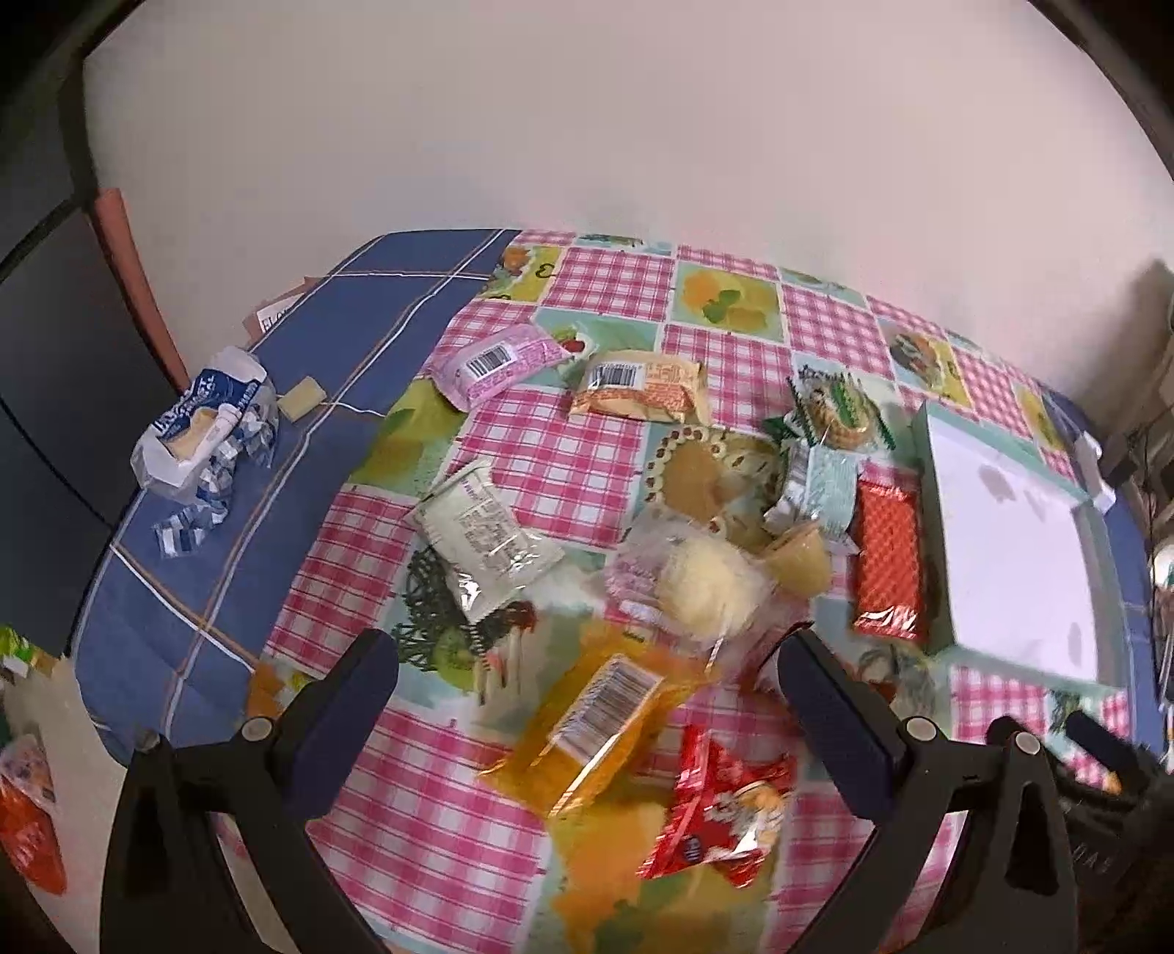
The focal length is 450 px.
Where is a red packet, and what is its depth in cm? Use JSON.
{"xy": [723, 823], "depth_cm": 14.3}
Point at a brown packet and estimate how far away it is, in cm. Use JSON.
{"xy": [646, 385], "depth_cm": 29.8}
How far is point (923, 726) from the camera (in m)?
0.060
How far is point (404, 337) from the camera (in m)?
0.391
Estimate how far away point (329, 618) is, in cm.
23.5
